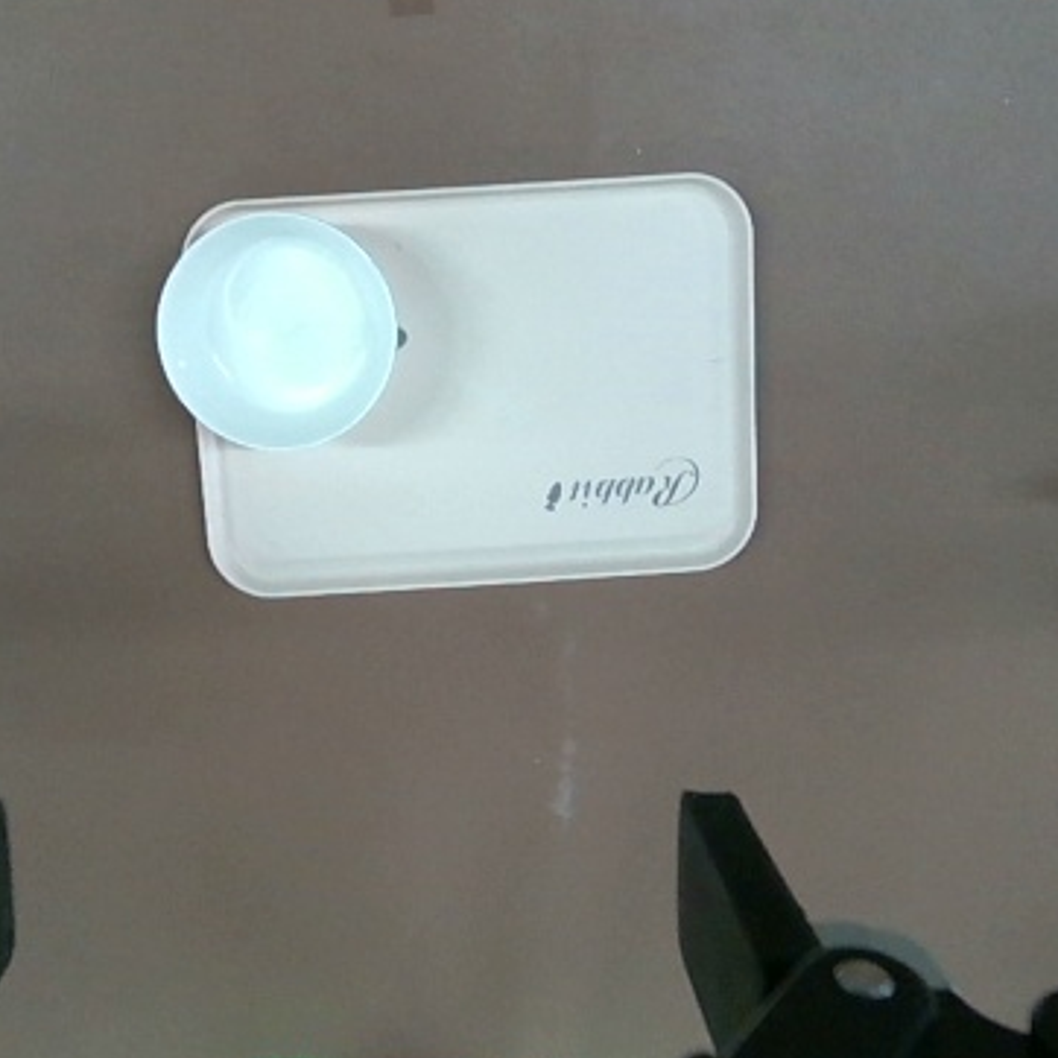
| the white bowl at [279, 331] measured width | 12 centimetres |
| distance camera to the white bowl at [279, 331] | 60 centimetres |
